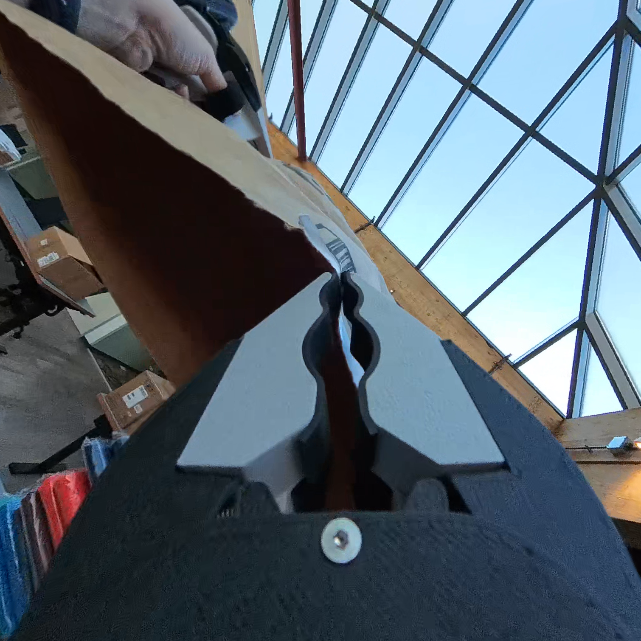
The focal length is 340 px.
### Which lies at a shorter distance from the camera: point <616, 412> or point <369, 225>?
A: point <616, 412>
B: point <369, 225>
A

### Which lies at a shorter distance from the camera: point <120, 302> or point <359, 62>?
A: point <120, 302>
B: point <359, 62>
A

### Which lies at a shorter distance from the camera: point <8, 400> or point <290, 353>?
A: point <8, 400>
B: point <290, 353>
B

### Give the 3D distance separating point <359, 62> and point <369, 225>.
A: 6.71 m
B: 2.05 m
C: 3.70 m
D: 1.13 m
B

